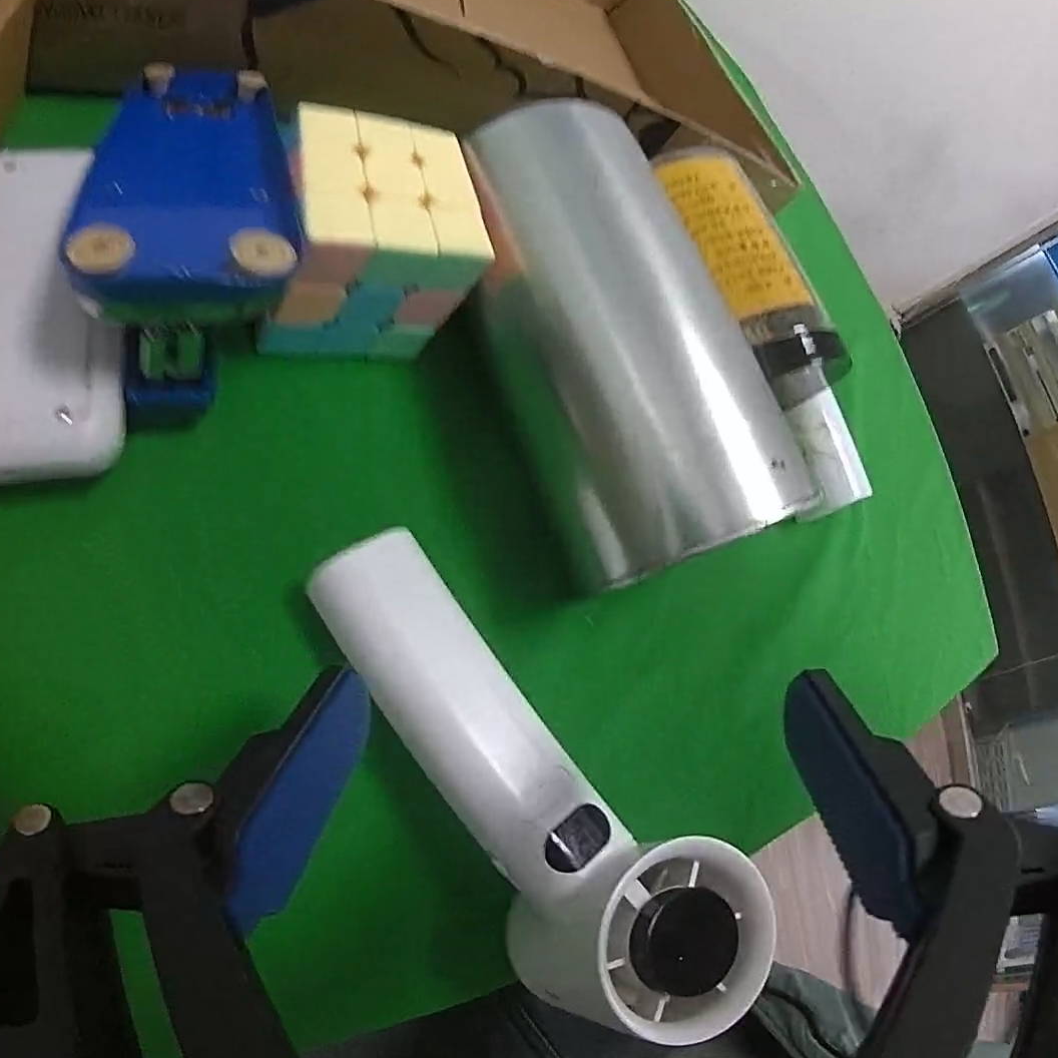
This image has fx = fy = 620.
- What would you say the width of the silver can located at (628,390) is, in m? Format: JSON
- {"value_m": 0.077}
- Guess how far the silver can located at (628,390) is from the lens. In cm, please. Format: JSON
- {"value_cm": 17.8}
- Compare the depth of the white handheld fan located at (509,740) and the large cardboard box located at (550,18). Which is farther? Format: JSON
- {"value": "large cardboard box"}
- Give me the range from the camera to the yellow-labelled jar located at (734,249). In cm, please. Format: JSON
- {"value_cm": 24.1}
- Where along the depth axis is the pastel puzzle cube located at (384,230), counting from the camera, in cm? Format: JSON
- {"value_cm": 14.6}
